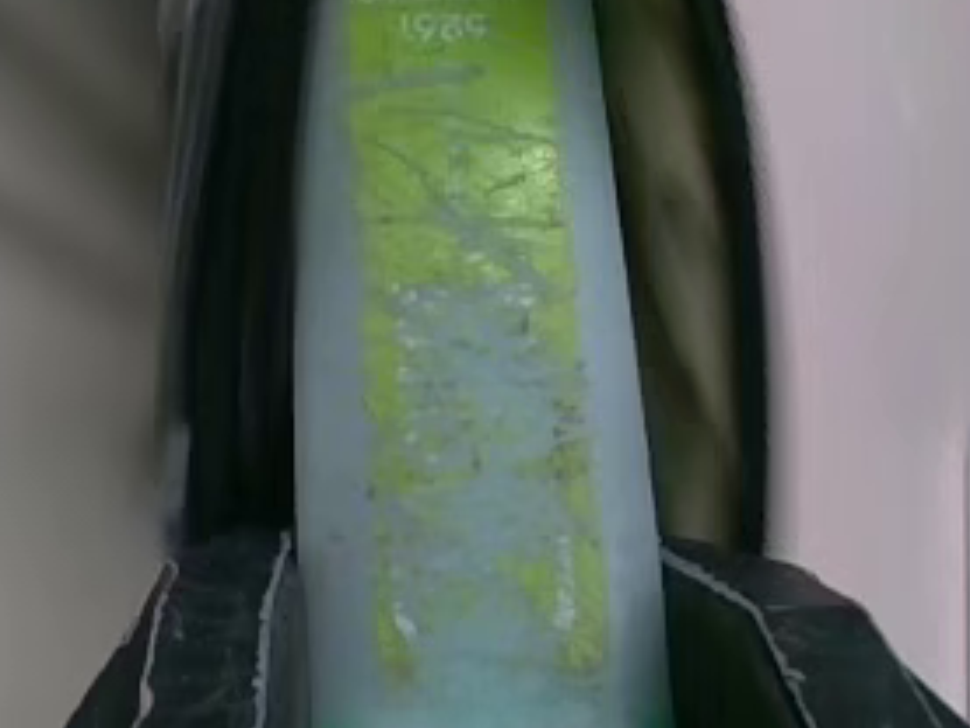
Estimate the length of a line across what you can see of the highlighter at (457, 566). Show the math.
Real size ≈ 2.4 cm
Edge pixels: (302, 566), (660, 566)
Size in the image = 660 − 302 = 358 px
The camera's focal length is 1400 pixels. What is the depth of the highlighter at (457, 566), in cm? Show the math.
Depth = focal length × real size ÷ size in the image = 1400 × 2.4 ÷ 358 = 9.4 cm
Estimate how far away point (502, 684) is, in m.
0.091
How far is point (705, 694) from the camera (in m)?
0.086
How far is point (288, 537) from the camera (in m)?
0.095
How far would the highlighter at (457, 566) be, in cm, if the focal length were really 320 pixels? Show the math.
Depth = focal length × real size ÷ size in the image = 320 × 2.4 ÷ 358 = 2.1 cm
